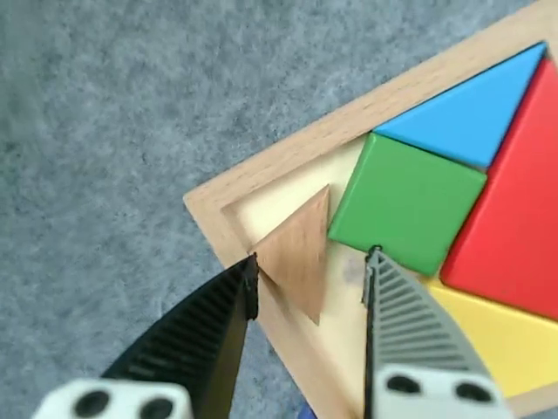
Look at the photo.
Of the red triangle at (514, 236) and the surface at (515, 406), the camera is closer to the red triangle at (514, 236).
The distance of the wooden triangle at (296, 257) from the square wooden tray at (288, 153) is about 3.4 centimetres.
Between the surface at (357, 77) and the surface at (515, 406), the distance is 12.5 centimetres.
The z-distance from the camera to the square wooden tray at (288, 153) is 12.3 centimetres.
